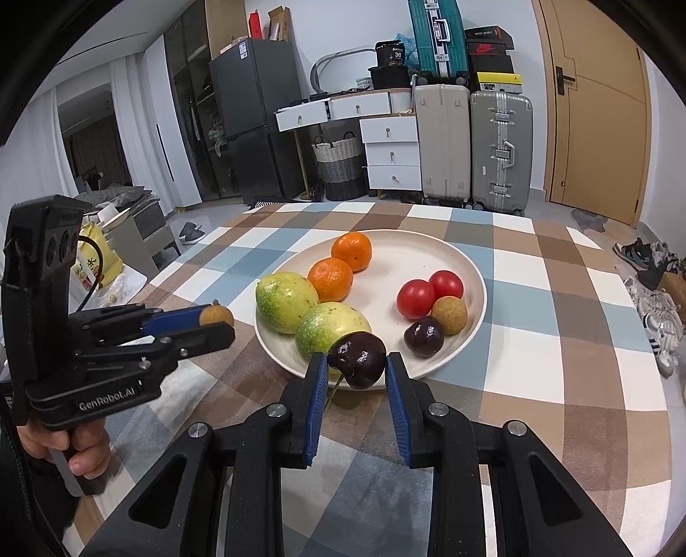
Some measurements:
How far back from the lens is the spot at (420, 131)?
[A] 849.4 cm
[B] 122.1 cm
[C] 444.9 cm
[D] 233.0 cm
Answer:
B
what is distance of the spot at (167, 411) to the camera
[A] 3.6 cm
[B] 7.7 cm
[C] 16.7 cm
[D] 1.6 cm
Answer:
C
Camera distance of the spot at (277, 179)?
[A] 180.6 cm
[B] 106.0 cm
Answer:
A
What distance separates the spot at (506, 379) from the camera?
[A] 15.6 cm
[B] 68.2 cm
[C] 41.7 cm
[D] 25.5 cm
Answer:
A
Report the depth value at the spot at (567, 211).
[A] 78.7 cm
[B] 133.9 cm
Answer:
B
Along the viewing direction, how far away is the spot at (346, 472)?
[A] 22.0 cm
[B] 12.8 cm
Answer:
B
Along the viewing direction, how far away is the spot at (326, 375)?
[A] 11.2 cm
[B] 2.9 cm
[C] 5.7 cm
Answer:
A
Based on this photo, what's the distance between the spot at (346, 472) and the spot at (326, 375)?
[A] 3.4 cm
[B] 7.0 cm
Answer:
B
